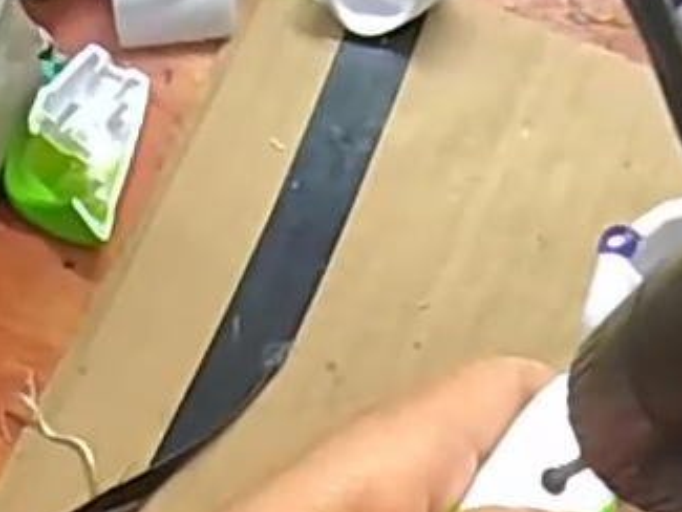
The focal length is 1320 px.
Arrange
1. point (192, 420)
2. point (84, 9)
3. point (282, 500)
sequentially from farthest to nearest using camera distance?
point (84, 9) → point (192, 420) → point (282, 500)

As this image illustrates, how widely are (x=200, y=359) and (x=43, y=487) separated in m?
0.045

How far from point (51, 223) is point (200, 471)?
0.227 feet

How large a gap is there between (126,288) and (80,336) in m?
0.015

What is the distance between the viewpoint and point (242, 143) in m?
0.314

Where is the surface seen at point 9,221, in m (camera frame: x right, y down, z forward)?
(-0.080, -0.008, 0.313)

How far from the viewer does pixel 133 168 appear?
0.315 meters

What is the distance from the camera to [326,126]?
0.317 meters

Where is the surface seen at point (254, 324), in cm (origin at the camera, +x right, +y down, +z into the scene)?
(-2.0, 1.6, 30.2)

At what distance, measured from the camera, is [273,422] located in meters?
0.297

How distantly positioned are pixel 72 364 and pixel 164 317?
2.4 cm

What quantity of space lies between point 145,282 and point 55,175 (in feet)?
0.110

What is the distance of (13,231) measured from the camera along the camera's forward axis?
1.025 feet

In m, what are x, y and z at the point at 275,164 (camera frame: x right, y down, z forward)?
(-0.015, -0.022, 0.313)

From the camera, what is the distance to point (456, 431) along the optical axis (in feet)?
0.855

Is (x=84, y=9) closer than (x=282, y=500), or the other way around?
(x=282, y=500)

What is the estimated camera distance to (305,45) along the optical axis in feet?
1.056

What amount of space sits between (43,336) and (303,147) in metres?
0.076

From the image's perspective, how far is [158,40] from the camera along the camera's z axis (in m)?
0.323

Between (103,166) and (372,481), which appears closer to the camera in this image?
(372,481)

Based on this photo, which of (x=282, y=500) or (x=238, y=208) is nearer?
(x=282, y=500)

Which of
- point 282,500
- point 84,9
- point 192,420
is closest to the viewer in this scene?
point 282,500

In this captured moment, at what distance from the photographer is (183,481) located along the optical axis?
0.956 ft
